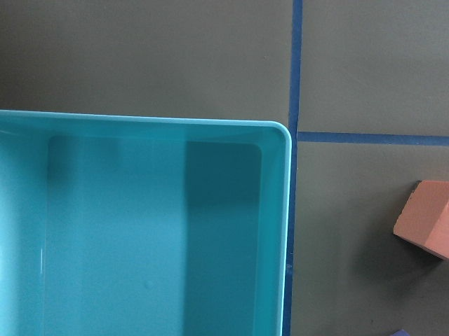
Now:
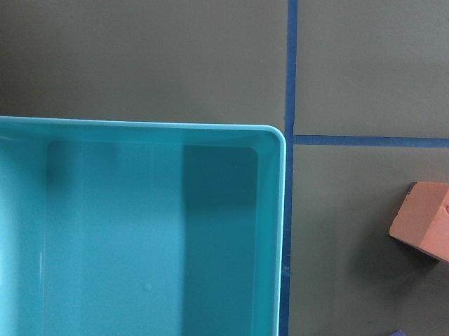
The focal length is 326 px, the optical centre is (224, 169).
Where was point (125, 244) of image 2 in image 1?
[127, 241]
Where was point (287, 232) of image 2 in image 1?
[291, 230]
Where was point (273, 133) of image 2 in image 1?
[279, 129]
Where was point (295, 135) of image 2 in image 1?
[298, 132]
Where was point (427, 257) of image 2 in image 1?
[431, 256]
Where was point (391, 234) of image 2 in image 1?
[395, 232]
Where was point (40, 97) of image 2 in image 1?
[40, 92]
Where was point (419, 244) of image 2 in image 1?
[423, 243]
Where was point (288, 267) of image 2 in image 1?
[291, 265]
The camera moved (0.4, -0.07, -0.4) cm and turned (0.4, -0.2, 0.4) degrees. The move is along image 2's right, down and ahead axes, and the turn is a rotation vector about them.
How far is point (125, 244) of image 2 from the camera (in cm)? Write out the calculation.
In image 1: (127, 241)
Lens distortion: small
Without the rotation = (127, 241) rotated by (-0.4, 0.2, -0.4) degrees = (129, 244)
Disparity in x = 129 - 125 = 4 px, too small to triangulate
Estimated depth: about 34.1 cm
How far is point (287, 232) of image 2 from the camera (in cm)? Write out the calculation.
In image 1: (291, 230)
Lens distortion: small
Without the rotation = (291, 230) rotated by (-0.4, 0.2, -0.4) degrees = (293, 232)
Disparity in x = 293 - 287 = 6 px, too small to triangulate
Estimated depth: about 34.0 cm
